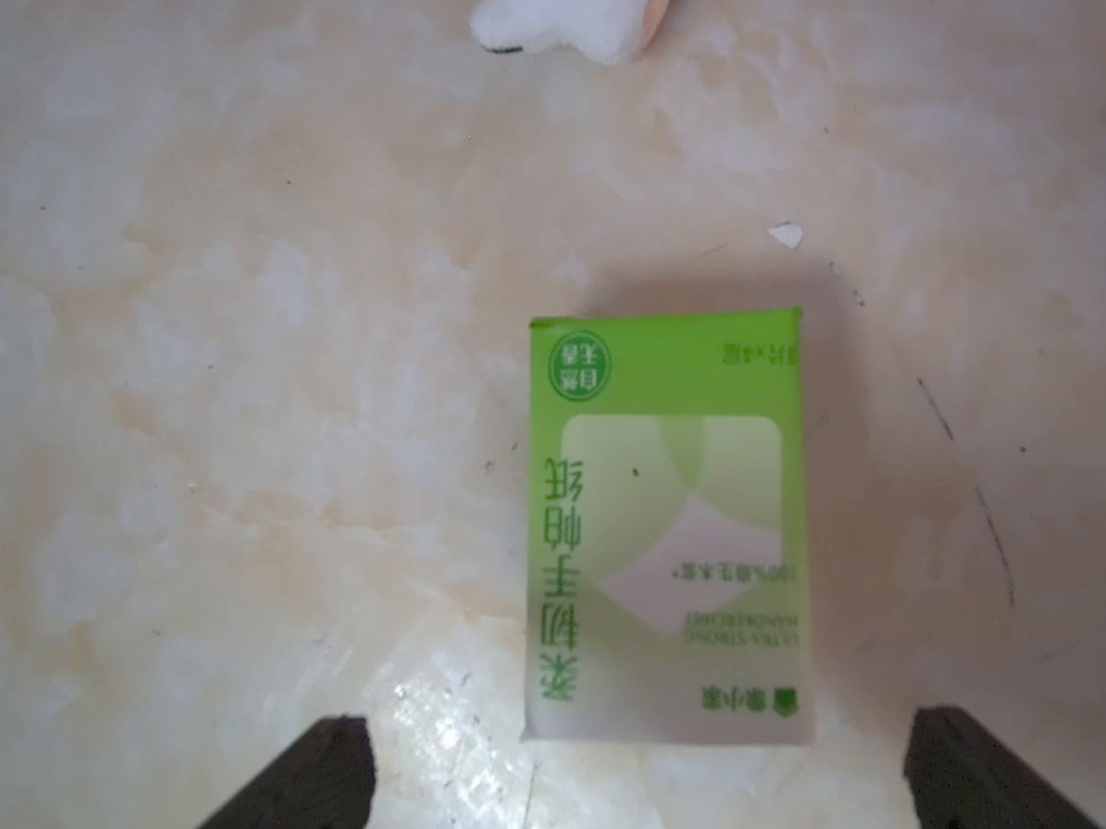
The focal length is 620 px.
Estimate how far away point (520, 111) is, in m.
0.153
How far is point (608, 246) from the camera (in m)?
0.147
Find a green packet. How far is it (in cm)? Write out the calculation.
Position in the image: (666, 420)
Opposite edges: (529, 526), (806, 526)
Apparent size = 806 − 529 = 277 px
Actual size ≈ 5.0 cm
Distance from the camera = focal length × actual size / apparent size = 620 × 5.0 / 277 = 11.2 cm
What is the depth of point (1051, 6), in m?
0.137
